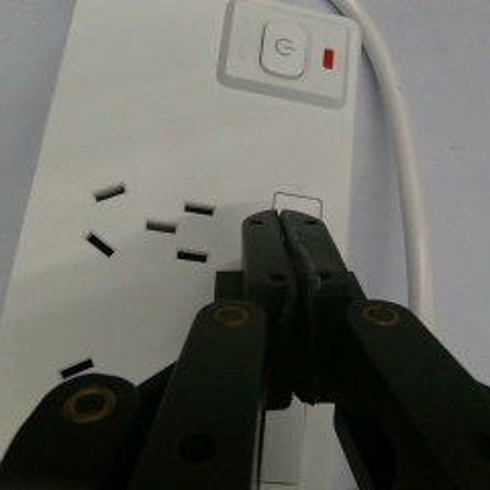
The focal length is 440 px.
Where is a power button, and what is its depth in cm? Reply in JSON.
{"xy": [282, 50], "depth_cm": 13.1}
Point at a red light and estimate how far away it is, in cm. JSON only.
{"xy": [329, 60], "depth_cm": 13.4}
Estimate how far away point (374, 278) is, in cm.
15.2
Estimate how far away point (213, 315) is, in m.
0.075
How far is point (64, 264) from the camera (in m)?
0.111
